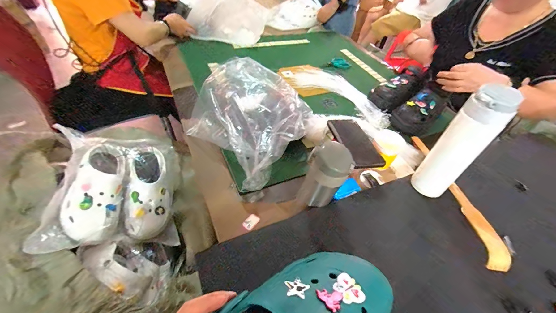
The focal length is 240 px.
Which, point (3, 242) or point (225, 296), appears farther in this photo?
point (3, 242)

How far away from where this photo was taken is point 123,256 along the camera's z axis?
1.812 feet

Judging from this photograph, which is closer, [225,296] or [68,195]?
[225,296]

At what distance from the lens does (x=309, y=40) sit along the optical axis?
49.42 inches

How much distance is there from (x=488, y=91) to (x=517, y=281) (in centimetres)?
31.4

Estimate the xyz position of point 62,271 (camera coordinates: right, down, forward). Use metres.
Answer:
(-0.413, 0.220, 0.468)

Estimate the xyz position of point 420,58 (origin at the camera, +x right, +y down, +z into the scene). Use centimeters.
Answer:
(54.2, -37.0, 92.4)

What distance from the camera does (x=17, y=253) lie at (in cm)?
46.3

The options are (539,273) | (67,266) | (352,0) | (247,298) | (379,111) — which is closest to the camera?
(247,298)

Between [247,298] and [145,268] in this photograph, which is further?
[145,268]

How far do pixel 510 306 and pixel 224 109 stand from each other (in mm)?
674

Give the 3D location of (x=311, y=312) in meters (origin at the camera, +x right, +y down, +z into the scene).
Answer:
(0.035, 0.162, 0.253)

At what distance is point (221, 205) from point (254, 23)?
1071 mm

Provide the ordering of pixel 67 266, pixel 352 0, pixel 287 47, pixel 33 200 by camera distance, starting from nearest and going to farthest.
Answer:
pixel 67 266, pixel 33 200, pixel 287 47, pixel 352 0

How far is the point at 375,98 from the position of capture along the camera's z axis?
876 millimetres

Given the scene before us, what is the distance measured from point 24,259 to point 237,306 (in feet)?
1.576

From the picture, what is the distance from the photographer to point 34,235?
19.08 inches

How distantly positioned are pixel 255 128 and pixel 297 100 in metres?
0.122

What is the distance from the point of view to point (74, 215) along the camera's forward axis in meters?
0.531

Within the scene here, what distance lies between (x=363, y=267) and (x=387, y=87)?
2.408ft

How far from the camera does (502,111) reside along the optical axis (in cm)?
36.3

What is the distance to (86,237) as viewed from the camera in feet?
1.742

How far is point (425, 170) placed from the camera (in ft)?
1.544
